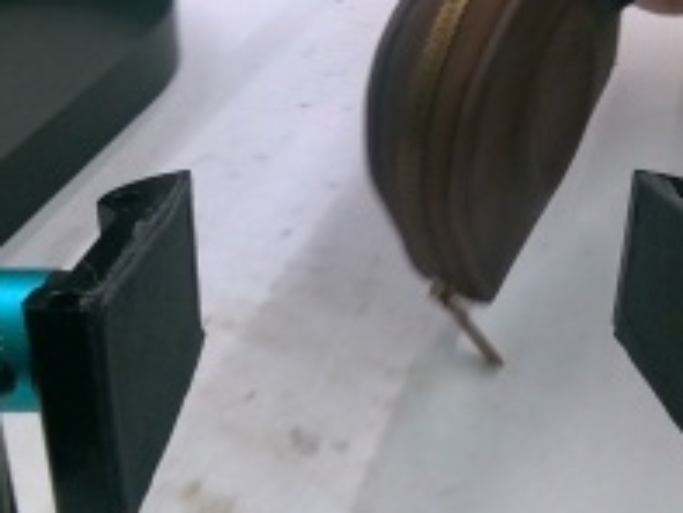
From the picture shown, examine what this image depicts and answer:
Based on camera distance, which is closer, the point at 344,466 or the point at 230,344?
the point at 344,466

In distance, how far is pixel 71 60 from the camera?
34.1cm

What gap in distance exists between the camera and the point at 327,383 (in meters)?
0.220

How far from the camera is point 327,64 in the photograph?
1.154 feet

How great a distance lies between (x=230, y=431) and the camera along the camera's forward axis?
0.680 feet

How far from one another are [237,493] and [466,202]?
0.093 metres

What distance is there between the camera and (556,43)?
0.184m

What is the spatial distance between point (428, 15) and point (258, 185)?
0.129 metres

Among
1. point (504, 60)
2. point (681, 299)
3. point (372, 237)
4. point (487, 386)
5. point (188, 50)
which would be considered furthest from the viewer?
point (188, 50)

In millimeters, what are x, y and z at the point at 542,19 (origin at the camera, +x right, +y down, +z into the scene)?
(48, -56, 175)

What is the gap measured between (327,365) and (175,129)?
0.438 ft

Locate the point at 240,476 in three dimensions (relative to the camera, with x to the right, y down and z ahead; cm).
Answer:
(-2.6, 5.7, 19.7)

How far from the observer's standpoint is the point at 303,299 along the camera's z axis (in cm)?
24.3

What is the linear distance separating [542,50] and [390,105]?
41 mm

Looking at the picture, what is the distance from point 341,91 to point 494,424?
6.94 inches

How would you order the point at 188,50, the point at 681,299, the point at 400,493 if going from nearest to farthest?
the point at 681,299
the point at 400,493
the point at 188,50

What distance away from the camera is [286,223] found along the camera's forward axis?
270mm

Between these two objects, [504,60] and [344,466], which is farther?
[344,466]

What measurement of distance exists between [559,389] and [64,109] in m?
0.189

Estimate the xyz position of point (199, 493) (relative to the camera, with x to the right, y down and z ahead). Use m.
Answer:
(-0.036, 0.060, 0.194)

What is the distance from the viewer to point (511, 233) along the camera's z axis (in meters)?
0.198

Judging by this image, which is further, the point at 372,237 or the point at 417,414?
the point at 372,237

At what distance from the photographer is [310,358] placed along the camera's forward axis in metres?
0.226
